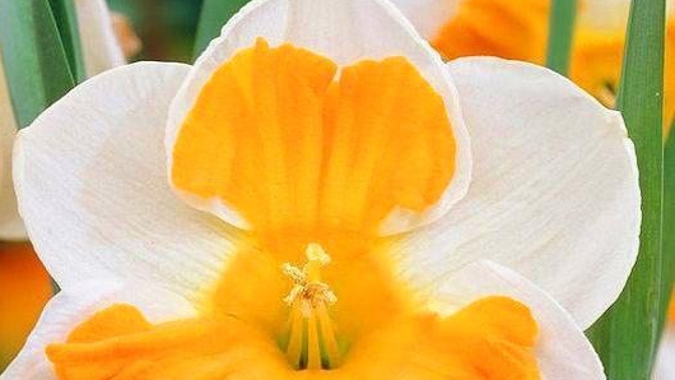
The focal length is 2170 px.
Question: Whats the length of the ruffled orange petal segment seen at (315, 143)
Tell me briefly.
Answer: Looks like 0.041 m.

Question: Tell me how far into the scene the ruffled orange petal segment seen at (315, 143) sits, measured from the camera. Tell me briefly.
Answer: Around 0.321 m.

